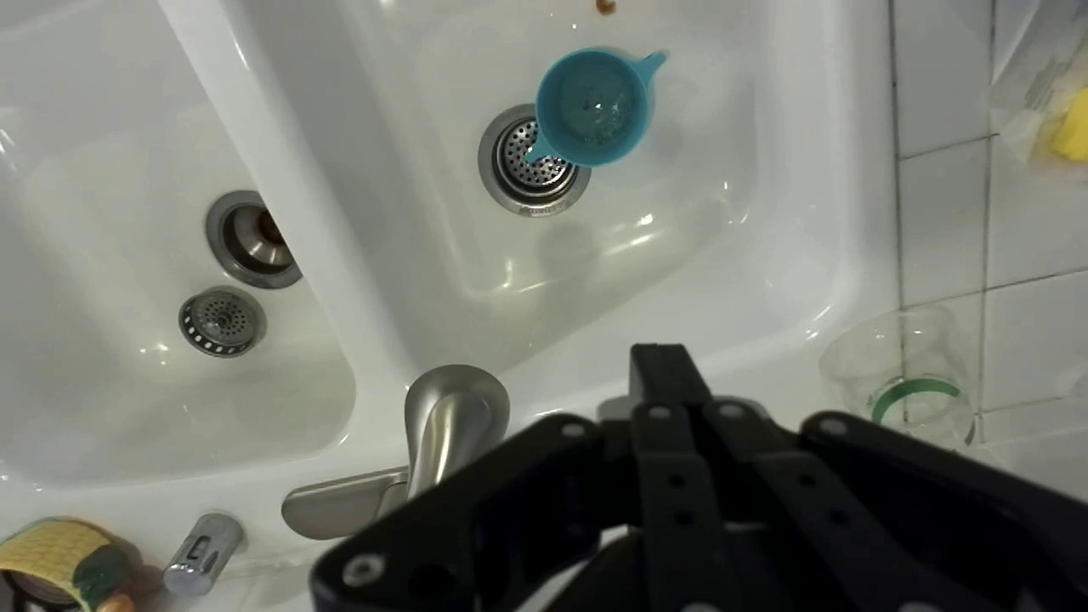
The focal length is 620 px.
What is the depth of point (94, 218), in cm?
66.7
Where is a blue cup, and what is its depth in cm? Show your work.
Location: (595, 86)
Opposite edges: (582, 166), (606, 50)
Size in the image = sqrt((606 - 582)^2 + (166 - 50)^2) = 118 px
Real size: about 9.7 cm
Depth = focal length * real size / size in the image = 620 * 9.7 / 118 = 51.0 cm
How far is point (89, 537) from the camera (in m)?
0.587
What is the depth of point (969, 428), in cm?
50.1
